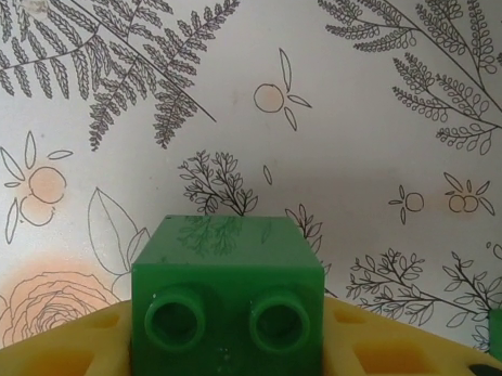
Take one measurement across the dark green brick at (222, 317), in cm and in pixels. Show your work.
Actual size ≈ 3.3 cm
Opposite edges: (132, 317), (322, 317)
Apparent size = 322 - 132 = 190 px
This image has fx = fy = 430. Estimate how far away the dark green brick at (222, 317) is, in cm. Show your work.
Distance = focal length × actual size / apparent size = 430 × 3.3 / 190 = 7.5 cm
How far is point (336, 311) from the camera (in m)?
0.082
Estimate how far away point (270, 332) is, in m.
0.075
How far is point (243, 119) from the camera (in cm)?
11.9
